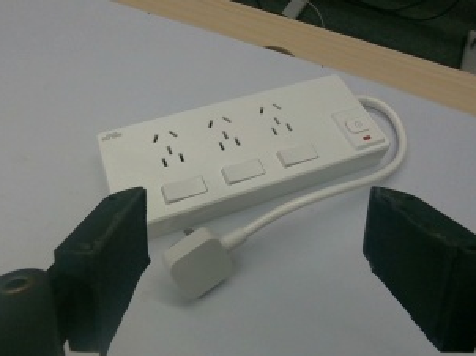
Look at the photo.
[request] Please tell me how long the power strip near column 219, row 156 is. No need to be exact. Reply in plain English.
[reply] The estimate for the length of the power strip near column 219, row 156 is 21 cm.
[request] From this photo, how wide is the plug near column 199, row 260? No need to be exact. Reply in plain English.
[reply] Measured across, the plug near column 199, row 260 comes to 4 cm.
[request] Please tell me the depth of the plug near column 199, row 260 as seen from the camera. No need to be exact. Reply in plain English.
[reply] The distance from the camera to the plug near column 199, row 260 is 20 cm.
